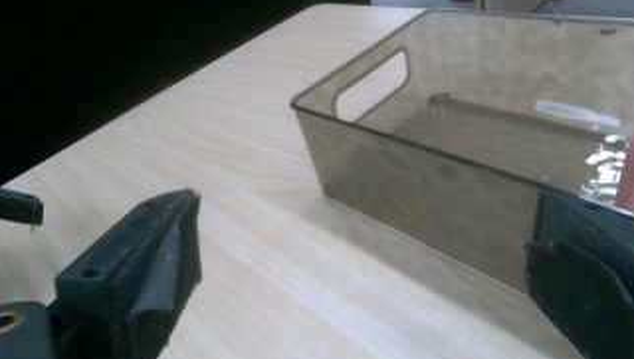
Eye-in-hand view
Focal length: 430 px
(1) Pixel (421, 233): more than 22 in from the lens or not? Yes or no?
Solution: No
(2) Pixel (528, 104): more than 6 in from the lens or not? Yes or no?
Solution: Yes
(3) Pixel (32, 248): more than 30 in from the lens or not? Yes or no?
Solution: No
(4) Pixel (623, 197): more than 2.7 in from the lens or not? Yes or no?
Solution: Yes
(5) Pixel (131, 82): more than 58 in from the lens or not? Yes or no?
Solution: No
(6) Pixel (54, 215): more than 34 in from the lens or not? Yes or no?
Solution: No
